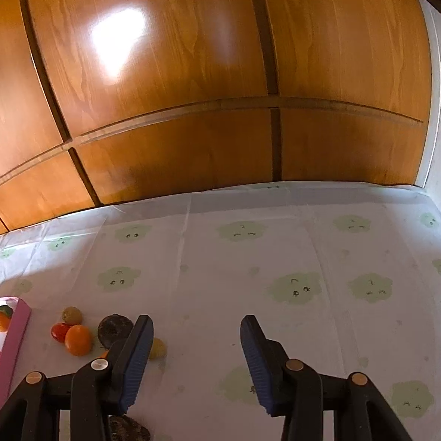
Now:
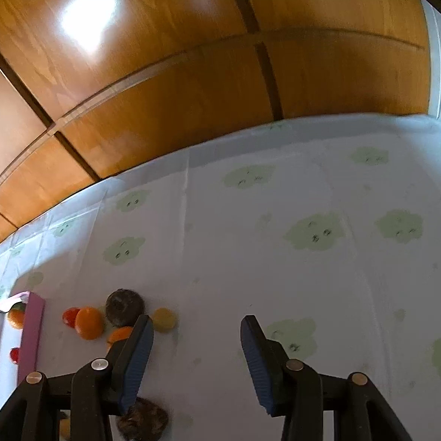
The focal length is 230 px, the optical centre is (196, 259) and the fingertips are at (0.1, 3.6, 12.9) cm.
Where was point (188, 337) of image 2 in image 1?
[175, 367]
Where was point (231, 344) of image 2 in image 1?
[214, 376]
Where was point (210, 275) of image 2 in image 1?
[199, 314]
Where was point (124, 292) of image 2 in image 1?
[119, 318]
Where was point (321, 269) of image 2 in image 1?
[298, 320]
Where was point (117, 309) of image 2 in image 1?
[109, 332]
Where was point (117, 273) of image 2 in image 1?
[110, 299]
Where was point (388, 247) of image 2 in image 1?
[358, 306]
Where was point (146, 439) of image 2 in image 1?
out of view
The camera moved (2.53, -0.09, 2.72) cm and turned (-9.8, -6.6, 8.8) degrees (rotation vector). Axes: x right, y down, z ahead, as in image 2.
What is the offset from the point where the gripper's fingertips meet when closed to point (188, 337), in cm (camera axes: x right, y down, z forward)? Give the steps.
In image 1: (175, 367)
Lens distortion: noticeable, but triangulation still works here
Without the rotation = (175, 367) rotated by (9.8, 6.6, -8.8) degrees = (215, 322)
Shift in x = 215 - 188 = 27 px
Pixels from centre = 215 - 196 = 19 px
Depth = (focal length * move right - pixels from centre * move ahead) / shift = (230 * 2.53 - 19 * 2.72) / 27 = (581.9 - 51.68) / 27 = 530.22 / 27 = 19.6 cm
Right of the camera: about -0.8 cm
Down from the camera: about 6.9 cm
Offset = (right, down, depth) - fingertips = (-0.8, 6.9, 19.6) - (0.1, 3.6, 12.9) = (-0.9, 3.3, 6.7) cm
Between the fingers? no
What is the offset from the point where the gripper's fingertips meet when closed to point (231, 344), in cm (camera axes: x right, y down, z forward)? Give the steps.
In image 1: (214, 376)
Lens distortion: too large to triangulate
Estimated depth: about 18.9 cm
Right of the camera: about 3.0 cm
Down from the camera: about 7.4 cm
Offset = (right, down, depth) - fingertips = (3.0, 7.4, 18.9) - (0.1, 3.6, 12.9) = (2.9, 3.8, 6.0) cm
Between the fingers? no
